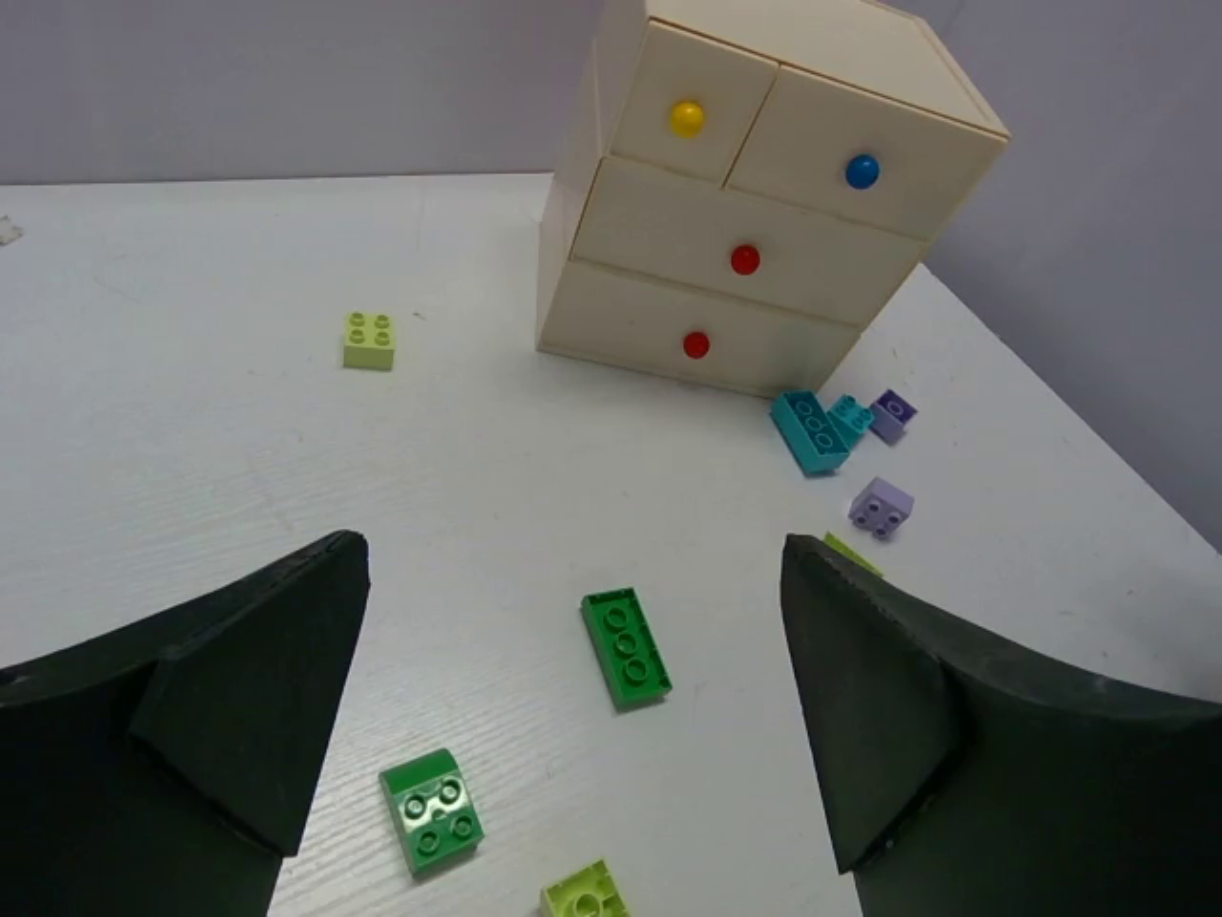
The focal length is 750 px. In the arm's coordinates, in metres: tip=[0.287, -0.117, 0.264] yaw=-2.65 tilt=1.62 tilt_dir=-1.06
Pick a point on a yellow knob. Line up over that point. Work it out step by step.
Yellow knob: at (684, 115)
Where the gripper would land: (420, 859)
Gap right in the image ≈ 0.065 m
Gap up in the image ≈ 0.331 m
Image right, in the arm's axes = (cos(yaw), sin(yaw)) = (cos(-2.65), sin(-2.65)) = (-0.882, -0.472)
Image up, in the arm's axes = (-sin(yaw), cos(yaw)) = (0.472, -0.882)
Move = gap right * image right + gap up * image up = 0.065 * (-0.882, -0.472) + 0.331 * (0.472, -0.882) = (0.099, -0.323) m
New position = tip + move = (0.287, -0.117) + (0.099, -0.323) = (0.386, -0.440) m
Length of the move = sqrt(0.099^2 + (-0.323)^2) = 0.338 m
Lined up before the move (within 0.02 m)? 0.338 >= 0.02, so no
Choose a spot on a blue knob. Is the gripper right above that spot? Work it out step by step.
Blue knob: at (863, 170)
Where the gripper would land: (420, 859)
Gap right in the image ≈ 0.179 m
Gap up in the image ≈ 0.336 m
Image right, in the arm's axes = (cos(yaw), sin(yaw)) = (cos(-2.65), sin(-2.65)) = (-0.882, -0.472)
Image up, in the arm's axes = (-sin(yaw), cos(yaw)) = (0.472, -0.882)
Move = gap right * image right + gap up * image up = 0.179 * (-0.882, -0.472) + 0.336 * (0.472, -0.882) = (0.001, -0.381) m
New position = tip + move = (0.287, -0.117) + (0.001, -0.381) = (0.288, -0.498) m
Length of the move = sqrt(0.001^2 + (-0.381)^2) = 0.381 m
Lined up (within 0.02 m)? 0.381 >= 0.02, so no
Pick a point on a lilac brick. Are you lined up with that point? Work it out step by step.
Lilac brick: at (881, 507)
Where the gripper would land: (420, 859)
Gap right in the image ≈ 0.281 m
Gap up in the image ≈ 0.247 m
Image right, in the arm's axes = (cos(yaw), sin(yaw)) = (cos(-2.65), sin(-2.65)) = (-0.882, -0.472)
Image up, in the arm's axes = (-sin(yaw), cos(yaw)) = (0.472, -0.882)
Move = gap right * image right + gap up * image up = 0.281 * (-0.882, -0.472) + 0.247 * (0.472, -0.882) = (-0.131, -0.350) m
New position = tip + move = (0.287, -0.117) + (-0.131, -0.350) = (0.156, -0.467) m
Length of the move = sqrt((-0.131)^2 + (-0.350)^2) = 0.374 m
Lined up (within 0.02 m)? 0.374 >= 0.02, so no
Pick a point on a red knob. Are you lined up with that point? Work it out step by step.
Red knob: at (745, 258)
Where the gripper would land: (420, 859)
Gap right in the image ≈ 0.142 m
Gap up in the image ≈ 0.345 m
Image right, in the arm's axes = (cos(yaw), sin(yaw)) = (cos(-2.65), sin(-2.65)) = (-0.882, -0.472)
Image up, in the arm's axes = (-sin(yaw), cos(yaw)) = (0.472, -0.882)
Move = gap right * image right + gap up * image up = 0.142 * (-0.882, -0.472) + 0.345 * (0.472, -0.882) = (0.038, -0.371) m
New position = tip + move = (0.287, -0.117) + (0.038, -0.371) = (0.325, -0.488) m
Length of the move = sqrt(0.038^2 + (-0.371)^2) = 0.373 m
Lined up (within 0.02 m)? 0.373 >= 0.02, so no
